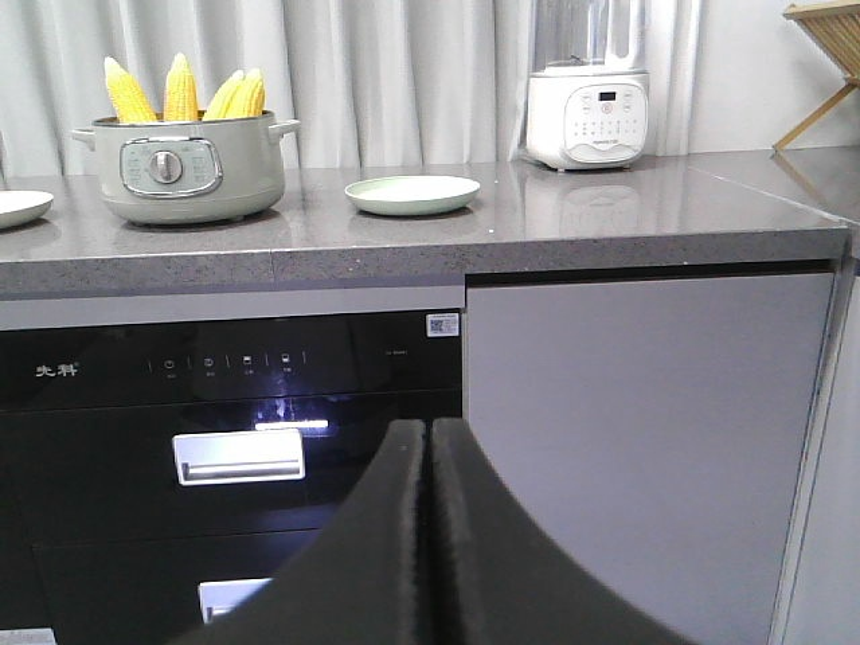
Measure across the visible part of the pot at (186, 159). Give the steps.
Real span ≈ 12.4 cm
Edges: (185, 123), (188, 222)
Apparent span = √((188 - 185)² + (222 - 123)²) = 99 px
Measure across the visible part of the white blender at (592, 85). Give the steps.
Real span ≈ 20.3 cm
Edges: (530, 85), (647, 85)
Apparent span = 647 - 530 = 117 px
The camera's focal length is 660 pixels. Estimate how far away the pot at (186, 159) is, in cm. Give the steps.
Distance = focal length · real span / apparent span = 660 · 12.4 / 99 = 82.7 cm
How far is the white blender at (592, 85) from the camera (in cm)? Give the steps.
Distance = focal length · real span / apparent span = 660 · 20.3 / 117 = 114.5 cm
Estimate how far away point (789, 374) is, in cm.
86.9
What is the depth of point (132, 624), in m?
0.959
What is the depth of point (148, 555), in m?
0.920
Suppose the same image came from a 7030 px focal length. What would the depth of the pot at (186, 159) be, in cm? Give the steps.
Distance = focal length · real span / apparent span = 7030 · 12.4 / 99 = 880.5 cm
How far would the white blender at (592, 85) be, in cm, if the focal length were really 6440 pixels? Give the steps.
Distance = focal length · real span / apparent span = 6440 · 20.3 / 117 = 1117.4 cm
